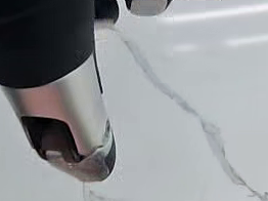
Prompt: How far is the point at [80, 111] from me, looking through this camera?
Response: roughly 2.7 inches

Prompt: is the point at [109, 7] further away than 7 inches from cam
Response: nope

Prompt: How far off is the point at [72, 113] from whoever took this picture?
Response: roughly 2.6 inches

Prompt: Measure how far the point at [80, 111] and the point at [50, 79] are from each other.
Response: roughly 0.5 inches

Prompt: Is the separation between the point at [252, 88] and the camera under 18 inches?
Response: yep

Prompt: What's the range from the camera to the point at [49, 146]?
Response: roughly 2.9 inches

